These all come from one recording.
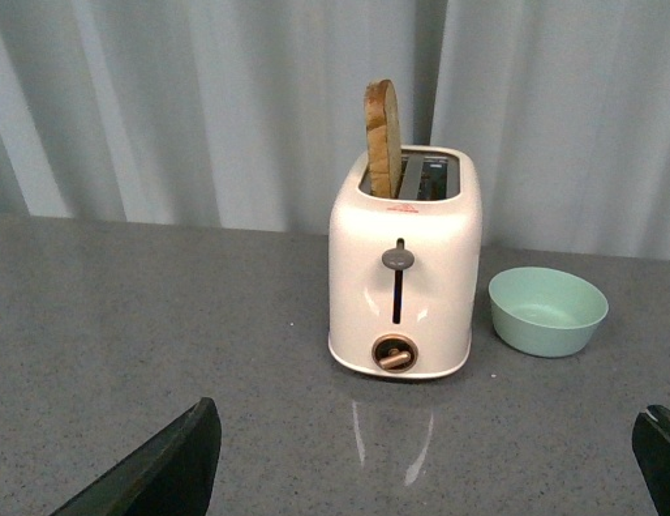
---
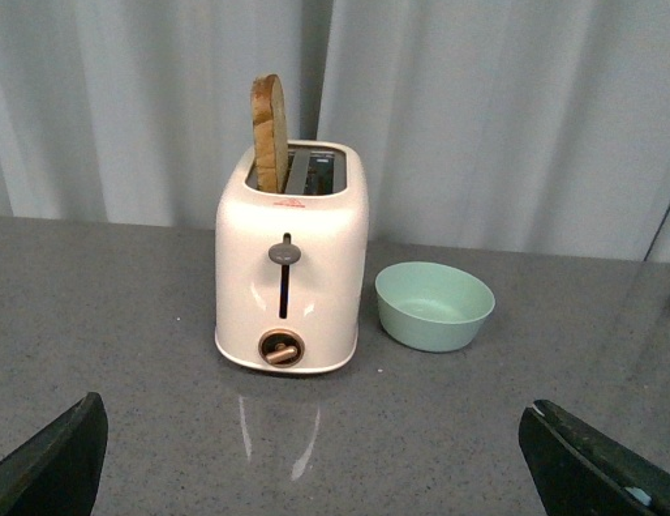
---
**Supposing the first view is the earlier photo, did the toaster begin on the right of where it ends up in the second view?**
yes

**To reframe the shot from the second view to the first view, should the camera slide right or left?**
left

